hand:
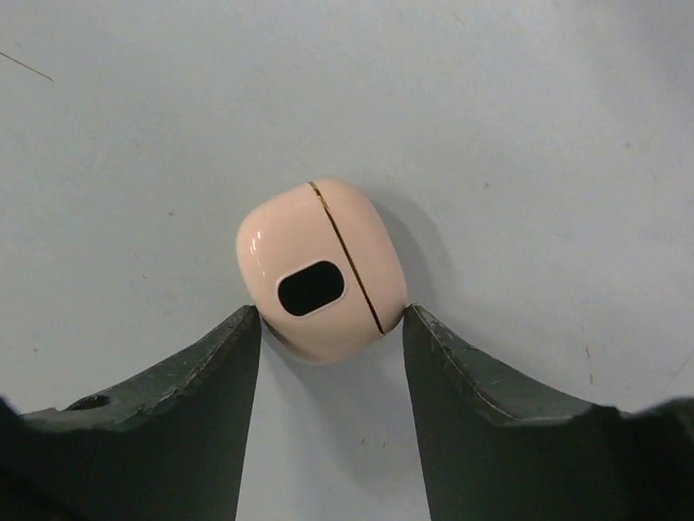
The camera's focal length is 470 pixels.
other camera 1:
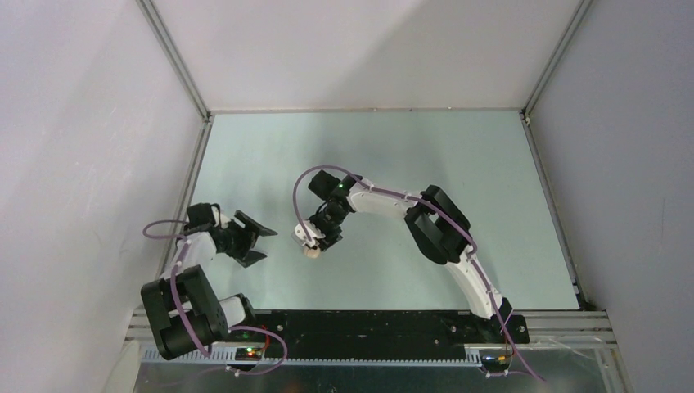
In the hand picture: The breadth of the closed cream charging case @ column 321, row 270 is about 4.3 cm.
